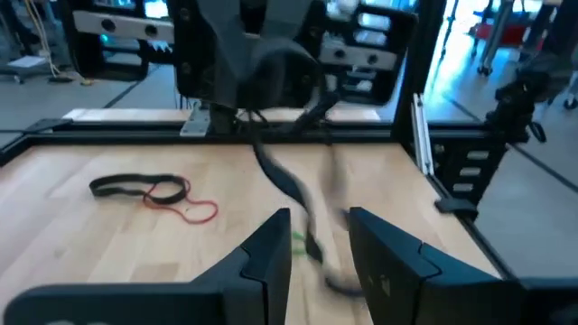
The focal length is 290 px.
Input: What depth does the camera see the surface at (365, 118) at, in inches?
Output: 26.3in
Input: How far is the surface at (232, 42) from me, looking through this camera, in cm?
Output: 11.7cm
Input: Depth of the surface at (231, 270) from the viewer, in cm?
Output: 6.2cm
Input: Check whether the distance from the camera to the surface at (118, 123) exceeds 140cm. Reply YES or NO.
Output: NO
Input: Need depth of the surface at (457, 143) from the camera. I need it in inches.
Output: 23.4in
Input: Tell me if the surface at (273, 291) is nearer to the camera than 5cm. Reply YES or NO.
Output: NO
